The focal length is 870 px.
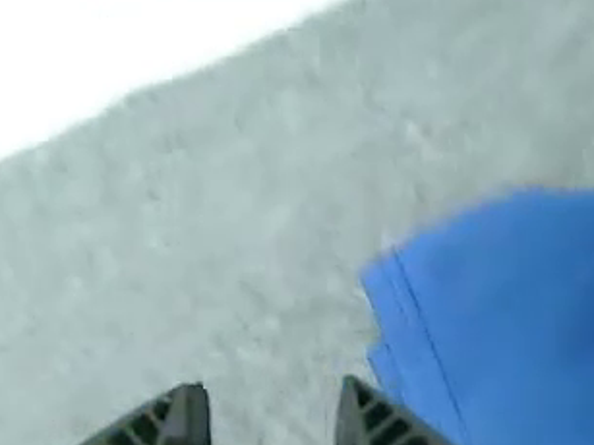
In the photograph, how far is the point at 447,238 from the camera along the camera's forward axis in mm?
397

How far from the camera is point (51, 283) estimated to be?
472 millimetres

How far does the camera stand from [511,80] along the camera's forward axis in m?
0.443

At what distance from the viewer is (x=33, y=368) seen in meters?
0.450

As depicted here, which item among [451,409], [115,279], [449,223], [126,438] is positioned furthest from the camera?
[115,279]

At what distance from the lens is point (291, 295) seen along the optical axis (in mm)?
424

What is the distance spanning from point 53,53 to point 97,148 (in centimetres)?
6.0

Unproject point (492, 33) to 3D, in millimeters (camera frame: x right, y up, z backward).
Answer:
(100, 96, -459)

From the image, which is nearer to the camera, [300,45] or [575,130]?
[575,130]

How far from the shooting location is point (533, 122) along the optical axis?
1.404ft

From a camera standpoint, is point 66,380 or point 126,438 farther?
point 66,380

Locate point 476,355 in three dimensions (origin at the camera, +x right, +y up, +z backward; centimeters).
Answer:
(7.6, -5.6, -36.8)

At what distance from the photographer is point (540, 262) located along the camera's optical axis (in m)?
0.376

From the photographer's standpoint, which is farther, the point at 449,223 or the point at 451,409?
the point at 449,223

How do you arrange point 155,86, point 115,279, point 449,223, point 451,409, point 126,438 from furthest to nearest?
point 155,86 > point 115,279 > point 449,223 > point 451,409 > point 126,438

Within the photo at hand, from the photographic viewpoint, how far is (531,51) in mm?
447

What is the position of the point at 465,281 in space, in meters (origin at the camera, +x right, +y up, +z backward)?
(0.073, -0.026, -0.384)

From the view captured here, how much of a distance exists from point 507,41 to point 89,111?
0.240 m

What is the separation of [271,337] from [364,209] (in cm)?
7.8

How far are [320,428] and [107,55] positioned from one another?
240 mm

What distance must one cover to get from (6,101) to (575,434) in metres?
0.347

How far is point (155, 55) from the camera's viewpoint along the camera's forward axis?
49.7 cm

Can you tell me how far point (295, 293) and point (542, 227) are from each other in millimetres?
119
